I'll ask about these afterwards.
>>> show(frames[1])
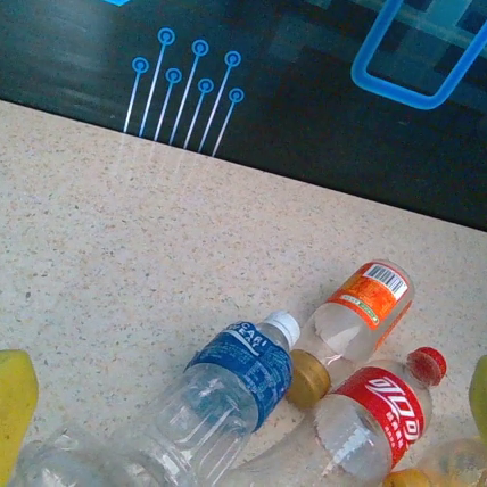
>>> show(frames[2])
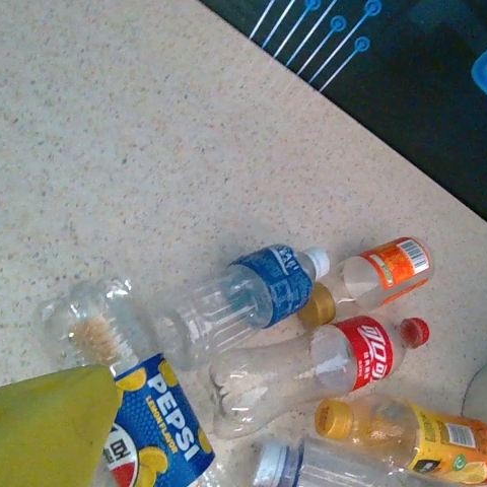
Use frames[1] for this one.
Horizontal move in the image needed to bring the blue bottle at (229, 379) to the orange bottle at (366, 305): right.
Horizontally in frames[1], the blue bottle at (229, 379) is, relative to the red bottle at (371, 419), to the left.
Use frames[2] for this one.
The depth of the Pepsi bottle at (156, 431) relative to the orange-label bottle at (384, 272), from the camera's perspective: closer.
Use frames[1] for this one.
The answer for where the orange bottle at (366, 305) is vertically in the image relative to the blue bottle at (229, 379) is up.
